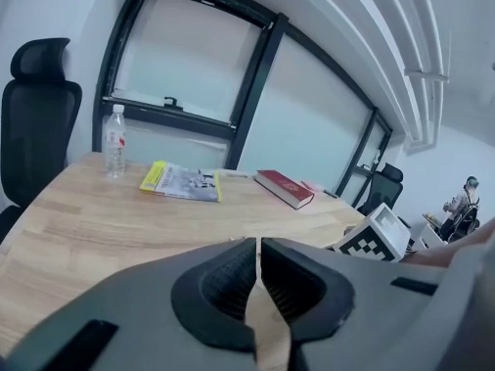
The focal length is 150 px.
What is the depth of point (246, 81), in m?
0.916
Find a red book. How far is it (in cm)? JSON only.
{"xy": [290, 191], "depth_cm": 64.8}
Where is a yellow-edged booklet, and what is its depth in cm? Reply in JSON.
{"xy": [165, 179], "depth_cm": 46.1}
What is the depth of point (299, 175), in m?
1.556
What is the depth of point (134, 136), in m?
0.783
